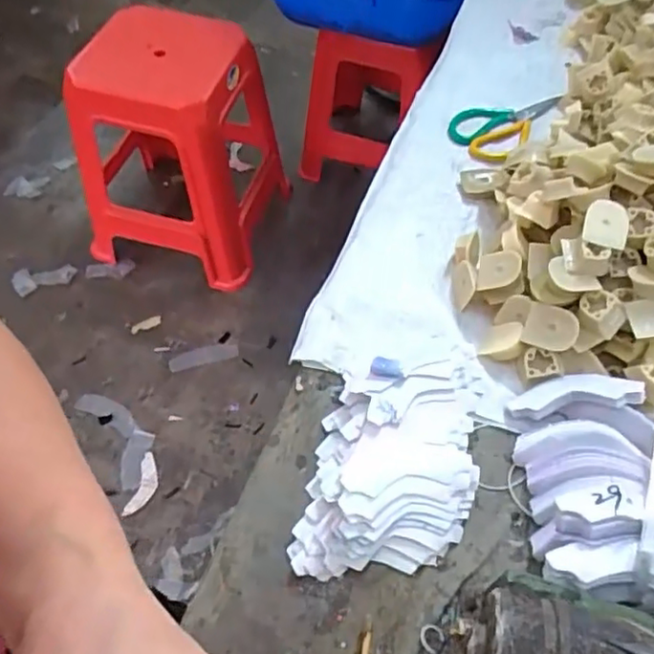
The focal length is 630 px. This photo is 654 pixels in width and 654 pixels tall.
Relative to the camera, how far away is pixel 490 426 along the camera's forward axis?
603mm

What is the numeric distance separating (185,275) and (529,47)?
902mm

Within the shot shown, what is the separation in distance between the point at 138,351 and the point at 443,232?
0.951 meters

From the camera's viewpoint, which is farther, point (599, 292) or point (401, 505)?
point (599, 292)

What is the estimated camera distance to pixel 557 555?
18.59 inches

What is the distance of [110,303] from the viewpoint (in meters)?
1.517

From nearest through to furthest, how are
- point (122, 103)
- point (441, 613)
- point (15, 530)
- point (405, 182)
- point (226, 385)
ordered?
1. point (15, 530)
2. point (441, 613)
3. point (405, 182)
4. point (122, 103)
5. point (226, 385)

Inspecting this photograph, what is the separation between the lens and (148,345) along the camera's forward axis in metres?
1.479

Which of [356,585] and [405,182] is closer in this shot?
[356,585]

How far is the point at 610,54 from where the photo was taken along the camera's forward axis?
0.895 metres

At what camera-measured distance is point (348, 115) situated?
1912 millimetres

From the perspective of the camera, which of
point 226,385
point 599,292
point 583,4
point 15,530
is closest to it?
point 15,530

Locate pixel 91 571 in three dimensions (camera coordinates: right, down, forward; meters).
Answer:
(-0.074, 0.077, 0.205)

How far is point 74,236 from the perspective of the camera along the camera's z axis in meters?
1.747

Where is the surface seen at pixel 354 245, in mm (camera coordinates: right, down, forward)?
(32, -96, 744)

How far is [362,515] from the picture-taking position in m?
0.514

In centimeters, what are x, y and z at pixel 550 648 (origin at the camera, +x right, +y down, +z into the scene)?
(12.3, 17.7, 34.7)

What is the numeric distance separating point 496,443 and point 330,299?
22.4 cm

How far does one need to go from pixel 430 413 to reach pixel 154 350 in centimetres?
102.5

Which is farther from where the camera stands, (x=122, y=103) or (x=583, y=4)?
(x=122, y=103)

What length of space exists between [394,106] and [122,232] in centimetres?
95.8

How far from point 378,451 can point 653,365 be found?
0.881 ft

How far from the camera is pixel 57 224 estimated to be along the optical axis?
1.763 m
